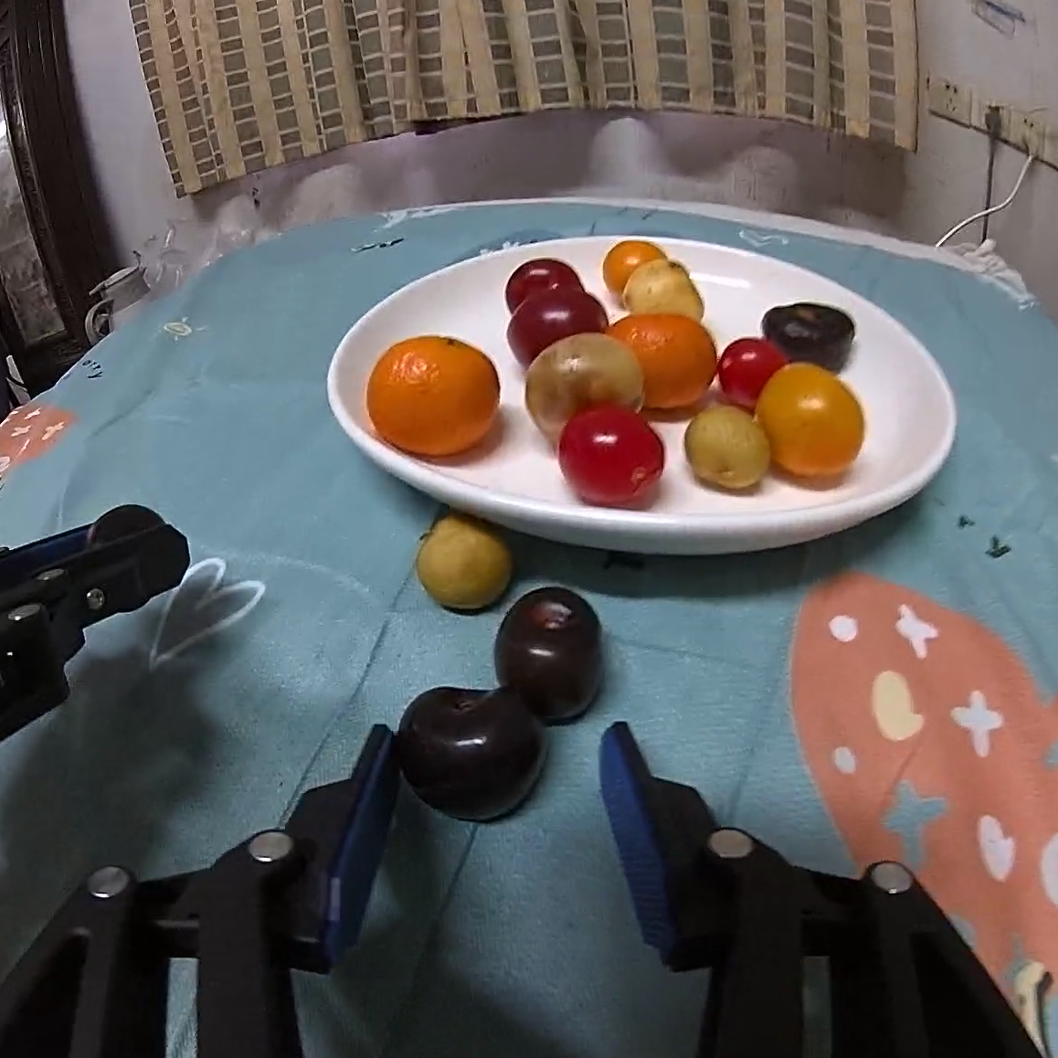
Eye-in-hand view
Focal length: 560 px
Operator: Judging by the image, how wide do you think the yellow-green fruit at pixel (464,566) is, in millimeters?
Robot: 26 mm
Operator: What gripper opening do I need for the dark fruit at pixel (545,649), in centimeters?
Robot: 2.5 cm
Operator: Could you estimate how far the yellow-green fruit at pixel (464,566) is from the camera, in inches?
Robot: 5.9 in
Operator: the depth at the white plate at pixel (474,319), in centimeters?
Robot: 26.5 cm
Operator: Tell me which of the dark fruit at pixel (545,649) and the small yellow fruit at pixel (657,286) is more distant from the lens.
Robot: The small yellow fruit
